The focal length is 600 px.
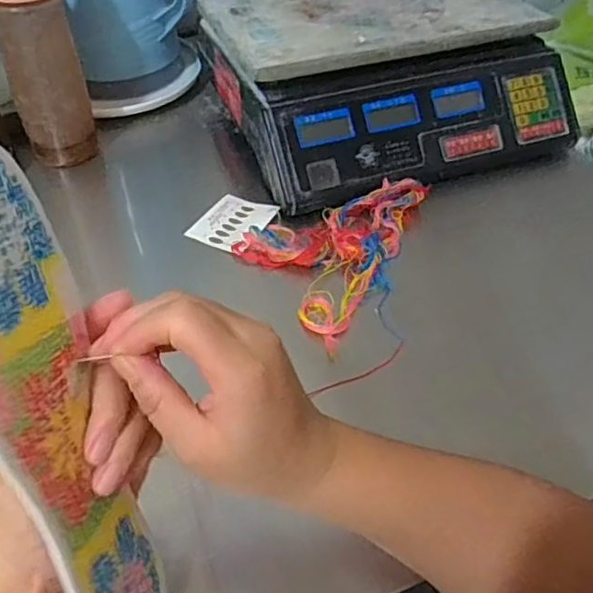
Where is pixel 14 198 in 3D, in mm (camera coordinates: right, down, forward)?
(-117, -41, 248)

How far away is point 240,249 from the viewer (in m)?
0.54

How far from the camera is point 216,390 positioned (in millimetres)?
254

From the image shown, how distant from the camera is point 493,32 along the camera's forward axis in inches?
23.70

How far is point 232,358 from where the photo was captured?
251mm

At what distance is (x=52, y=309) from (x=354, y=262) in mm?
309

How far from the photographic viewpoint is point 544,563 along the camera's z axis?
0.31 m

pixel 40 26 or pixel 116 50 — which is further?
pixel 116 50

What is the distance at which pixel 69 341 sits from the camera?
0.891 feet

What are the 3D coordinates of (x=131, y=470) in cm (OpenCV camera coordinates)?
(-7.8, 8.1, 28.6)

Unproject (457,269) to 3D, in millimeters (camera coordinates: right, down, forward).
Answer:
(241, -41, 906)

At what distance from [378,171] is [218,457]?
38.8 centimetres

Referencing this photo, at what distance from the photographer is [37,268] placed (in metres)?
0.26

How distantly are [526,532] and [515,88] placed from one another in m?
0.47

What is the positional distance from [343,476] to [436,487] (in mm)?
52

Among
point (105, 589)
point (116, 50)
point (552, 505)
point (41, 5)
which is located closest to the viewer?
point (105, 589)

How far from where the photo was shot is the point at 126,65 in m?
0.68

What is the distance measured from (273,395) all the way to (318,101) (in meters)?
0.38

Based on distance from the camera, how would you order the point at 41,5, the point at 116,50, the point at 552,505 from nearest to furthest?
1. the point at 552,505
2. the point at 41,5
3. the point at 116,50

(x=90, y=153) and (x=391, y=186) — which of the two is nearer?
(x=391, y=186)

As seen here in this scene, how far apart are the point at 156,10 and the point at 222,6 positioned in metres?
0.08

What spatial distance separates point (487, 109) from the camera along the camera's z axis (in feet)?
2.02

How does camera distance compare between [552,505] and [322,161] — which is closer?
[552,505]
